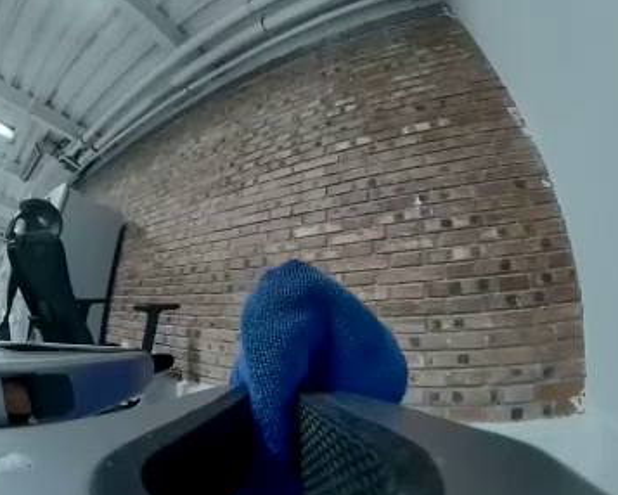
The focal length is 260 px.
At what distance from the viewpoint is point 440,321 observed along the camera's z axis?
824 mm

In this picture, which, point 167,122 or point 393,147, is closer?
point 393,147

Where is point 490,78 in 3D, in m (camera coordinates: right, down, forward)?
(0.849, -0.771, 0.982)

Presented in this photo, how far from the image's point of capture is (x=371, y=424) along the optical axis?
0.069 meters

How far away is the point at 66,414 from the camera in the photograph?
0.072 m

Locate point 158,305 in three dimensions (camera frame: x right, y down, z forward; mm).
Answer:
(-651, 251, 1003)

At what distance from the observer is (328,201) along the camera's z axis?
1131 mm

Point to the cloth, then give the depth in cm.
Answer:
[307, 341], 10.2 cm

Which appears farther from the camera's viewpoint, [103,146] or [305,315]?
[103,146]

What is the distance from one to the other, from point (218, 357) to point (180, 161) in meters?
1.381

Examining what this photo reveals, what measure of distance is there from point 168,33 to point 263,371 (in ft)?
7.714

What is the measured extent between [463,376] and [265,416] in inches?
35.38

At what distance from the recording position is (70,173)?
259.7 cm

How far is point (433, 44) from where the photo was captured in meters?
1.156

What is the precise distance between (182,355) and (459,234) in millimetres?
1373

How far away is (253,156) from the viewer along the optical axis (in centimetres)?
140.1

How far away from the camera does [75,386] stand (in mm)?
80

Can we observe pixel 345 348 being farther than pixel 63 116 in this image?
No
